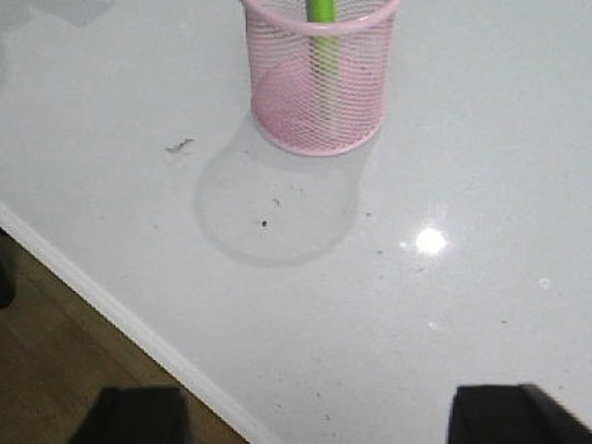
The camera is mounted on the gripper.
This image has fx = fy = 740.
Prompt: Which is at a greater distance from the camera, the surface at (321, 135) or the surface at (5, 302)?
Response: the surface at (5, 302)

Prompt: Farther one, the surface at (507, 87) or the surface at (54, 327)?
Response: the surface at (54, 327)

Prompt: Kindly provide the distance between the surface at (318, 209) and the surface at (507, 87). Measure in centimetres. Roughly is fine.
Response: 15 centimetres

